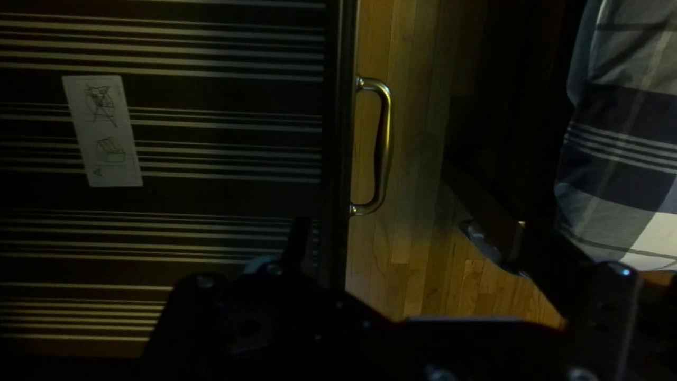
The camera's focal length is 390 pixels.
The spot at pixel 110,188 and the wooden floor at 412,212: distance? Tell me briefly.
Answer: Best guess: 995 millimeters.
how far away is the spot at pixel 620,128 from the spot at pixel 424,314
Tell me briefly.
Answer: roughly 1002 millimeters
How much farther from the camera is the wooden floor at 412,212 than the spot at pixel 264,246? Tell me briefly.
Answer: 869 millimeters, approximately.
ok so the spot at pixel 424,314 and the spot at pixel 110,188, which one is further away from the camera in this shot
Answer in a sentence.
Answer: The more distant is the spot at pixel 424,314.
